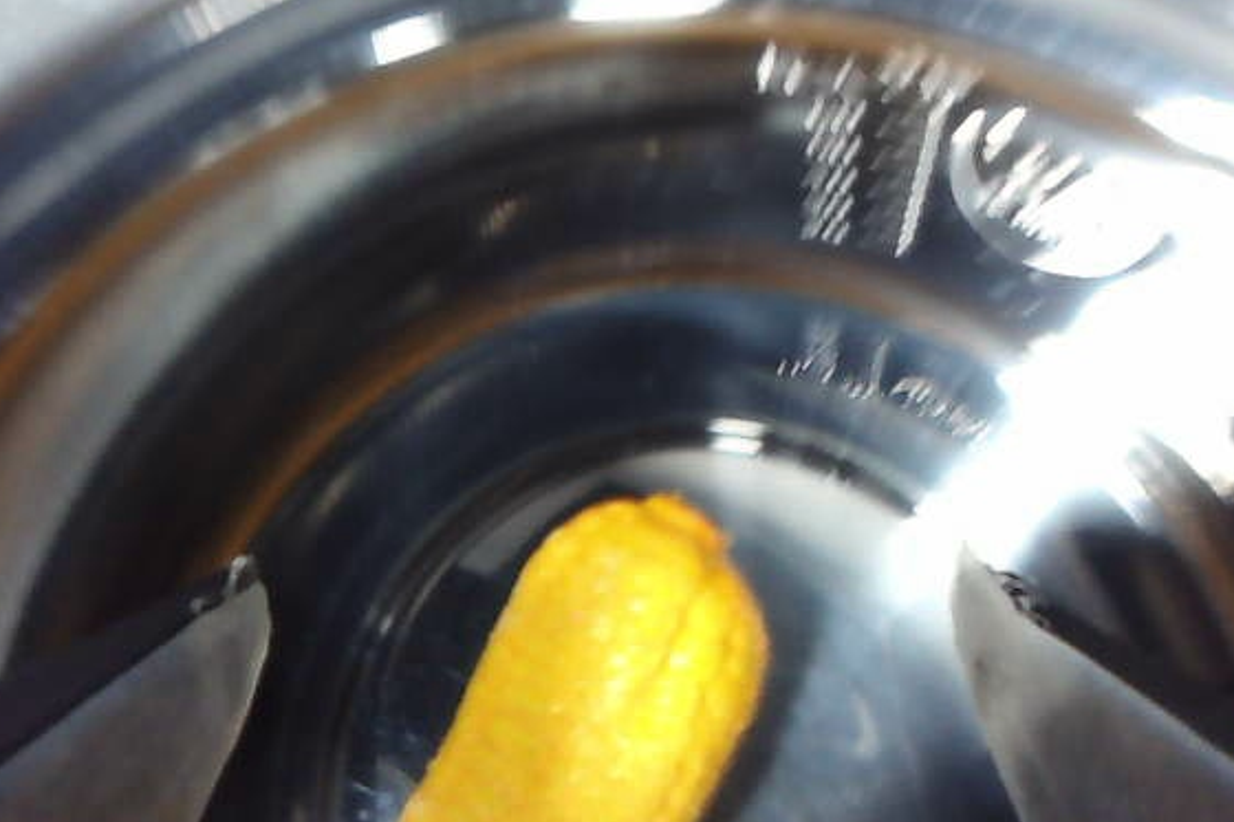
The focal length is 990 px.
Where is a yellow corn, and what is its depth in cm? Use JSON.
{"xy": [589, 732], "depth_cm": 14.0}
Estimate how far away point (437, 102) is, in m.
0.138
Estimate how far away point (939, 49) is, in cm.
12.6
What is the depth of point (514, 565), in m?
0.198
